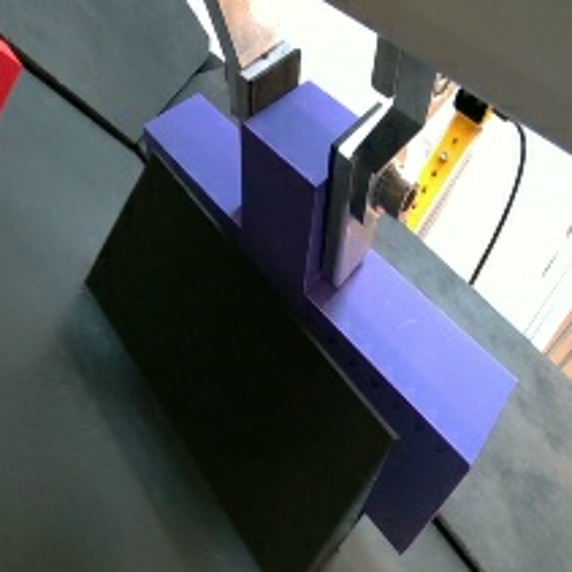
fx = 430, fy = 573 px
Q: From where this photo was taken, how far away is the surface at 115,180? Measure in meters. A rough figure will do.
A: 0.33 meters
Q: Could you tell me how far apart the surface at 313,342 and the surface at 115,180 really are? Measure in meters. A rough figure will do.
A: 0.26 meters
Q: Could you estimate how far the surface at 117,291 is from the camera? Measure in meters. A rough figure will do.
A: 0.16 meters
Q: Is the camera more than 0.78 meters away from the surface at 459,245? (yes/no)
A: no
